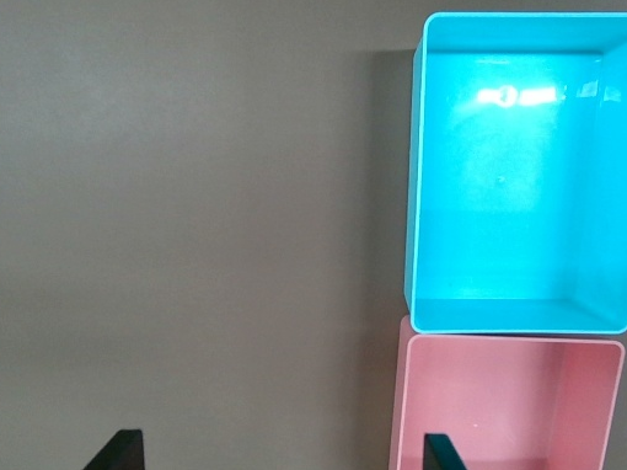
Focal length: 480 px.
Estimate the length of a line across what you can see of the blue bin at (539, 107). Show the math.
True span ≈ 32.4 cm
Edges: (533, 331), (546, 14)
Span in the image = √((546 - 533)² + (331 - 14)²) = 317 px
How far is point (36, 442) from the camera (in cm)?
66.3
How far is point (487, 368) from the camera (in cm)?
63.3
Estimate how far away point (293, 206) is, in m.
0.588
